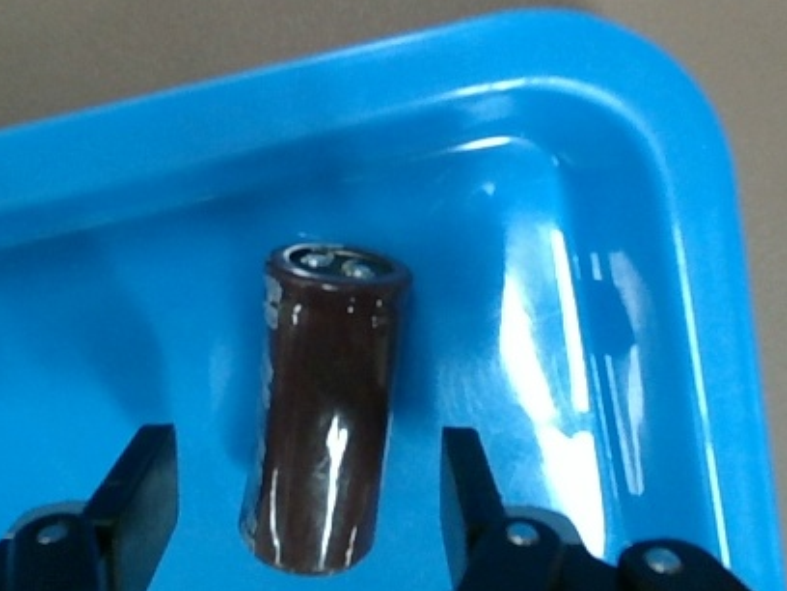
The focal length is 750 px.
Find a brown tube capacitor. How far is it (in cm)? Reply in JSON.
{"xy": [326, 408], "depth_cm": 13.8}
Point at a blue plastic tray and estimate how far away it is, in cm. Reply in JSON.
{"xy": [639, 151], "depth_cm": 13.4}
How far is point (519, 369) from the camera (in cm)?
17.2
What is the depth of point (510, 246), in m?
0.166
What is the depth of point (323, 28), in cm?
15.8
